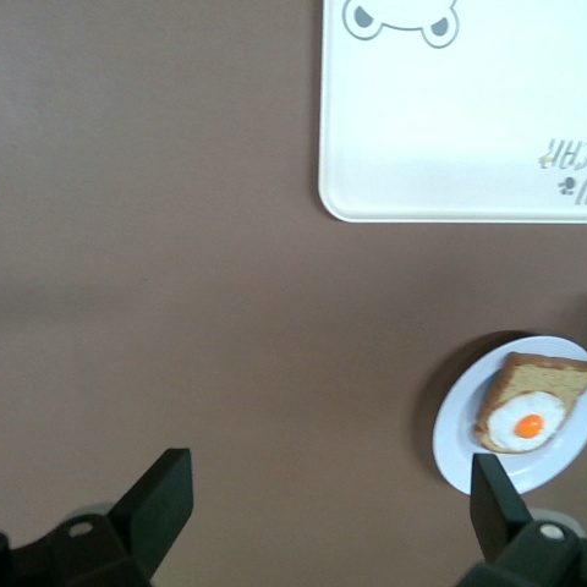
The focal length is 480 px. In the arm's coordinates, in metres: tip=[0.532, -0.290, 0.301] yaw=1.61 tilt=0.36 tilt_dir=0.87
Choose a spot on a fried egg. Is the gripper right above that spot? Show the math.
Fried egg: pixel (527, 418)
Spot straight below the gripper: (262, 265)
Error right in the image ≈ 0.277 m
Error up in the image ≈ -0.194 m
Image right, in the arm's axes = (cos(yaw), sin(yaw)) = (cos(1.61), sin(1.61)) = (-0.039, 0.999)
Image up, in the arm's axes = (-sin(yaw), cos(yaw)) = (-0.999, -0.039)
Move = error right * image right + error up * image up = 0.277 * (-0.039, 0.999) + (-0.194) * (-0.999, -0.039) = (0.183, 0.284) m
Target = tip + move = (0.532, -0.290) + (0.183, 0.284) = (0.715, -0.006) m
Distance to move = sqrt(0.183^2 + 0.284^2) = 0.338 m
Lined up (within 0.02 m)? 0.338 >= 0.02, so no
